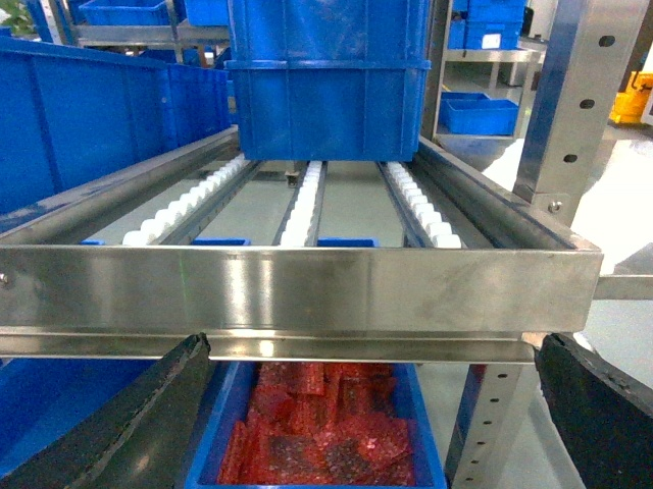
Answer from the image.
### How far off is the point at <566, 26> from whoever took this picture? In millimetres, please.
336

### Has the point at <73, 208> got more than 800 millimetres of space between it and the camera?
No.

### Camera distance of the point at <609, 464>? In millimetres, please.
77

### Estimate the extra distance from the camera to the point at <626, 22> compared with the point at <584, 413>. In millimetres, please.
233

### If I'm looking through this camera, how far away is the point at <452, 301>? In millimetres, please.
303

### How much distance separates the camera from the point at <63, 209>? In millimetres, please.
388

